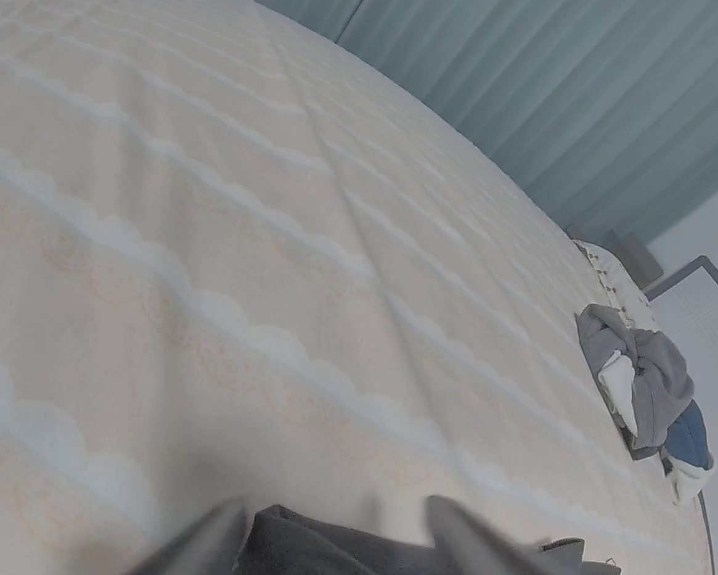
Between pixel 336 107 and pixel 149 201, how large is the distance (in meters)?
0.325

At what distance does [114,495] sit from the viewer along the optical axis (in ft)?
0.207

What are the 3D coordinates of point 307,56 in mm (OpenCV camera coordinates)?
(-89, -441, 545)

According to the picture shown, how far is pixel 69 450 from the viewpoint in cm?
6.3

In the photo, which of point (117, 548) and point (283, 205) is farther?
point (283, 205)

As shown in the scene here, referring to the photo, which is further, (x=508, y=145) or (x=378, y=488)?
(x=508, y=145)

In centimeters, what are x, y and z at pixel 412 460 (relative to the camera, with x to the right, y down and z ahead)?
(2.5, 7.7, 13.0)

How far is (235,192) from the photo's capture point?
0.175 meters

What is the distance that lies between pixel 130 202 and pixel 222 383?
9.9 centimetres

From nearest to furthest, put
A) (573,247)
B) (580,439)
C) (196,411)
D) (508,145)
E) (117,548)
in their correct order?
(117,548) → (196,411) → (580,439) → (573,247) → (508,145)

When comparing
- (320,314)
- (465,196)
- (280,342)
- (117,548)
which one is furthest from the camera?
(465,196)

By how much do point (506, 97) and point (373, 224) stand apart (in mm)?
1324

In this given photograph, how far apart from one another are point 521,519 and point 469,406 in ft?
0.248

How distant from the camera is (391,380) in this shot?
15.2cm

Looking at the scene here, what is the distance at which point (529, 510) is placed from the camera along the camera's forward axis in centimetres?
15.3

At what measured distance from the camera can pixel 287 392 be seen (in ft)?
0.386

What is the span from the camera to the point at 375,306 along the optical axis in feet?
0.585

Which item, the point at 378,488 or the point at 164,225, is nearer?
the point at 378,488

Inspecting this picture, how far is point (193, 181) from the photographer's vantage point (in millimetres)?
162

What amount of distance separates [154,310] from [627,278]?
4.304 ft

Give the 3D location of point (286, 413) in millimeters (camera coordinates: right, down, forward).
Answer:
(-27, 47, 112)

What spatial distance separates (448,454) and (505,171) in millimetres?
1490

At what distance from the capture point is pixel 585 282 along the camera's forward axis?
77.8cm
